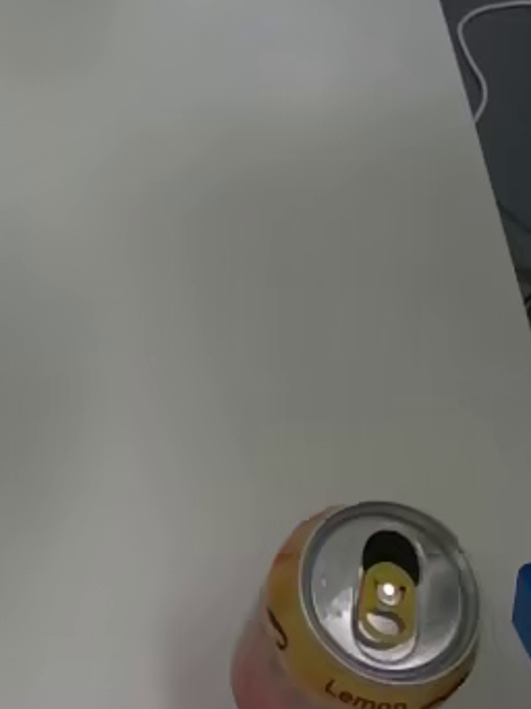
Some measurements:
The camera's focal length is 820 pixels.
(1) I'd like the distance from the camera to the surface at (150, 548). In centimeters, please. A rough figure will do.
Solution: Maybe 36 cm.
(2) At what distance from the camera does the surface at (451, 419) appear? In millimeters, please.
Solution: I'd estimate 425 mm.
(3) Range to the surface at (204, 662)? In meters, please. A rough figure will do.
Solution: I'd say 0.34 m.
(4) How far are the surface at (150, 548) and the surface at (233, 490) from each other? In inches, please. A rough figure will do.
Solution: They're about 2 in apart.
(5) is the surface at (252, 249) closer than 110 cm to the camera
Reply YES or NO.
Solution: YES
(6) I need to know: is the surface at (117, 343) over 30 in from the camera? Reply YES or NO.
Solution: NO
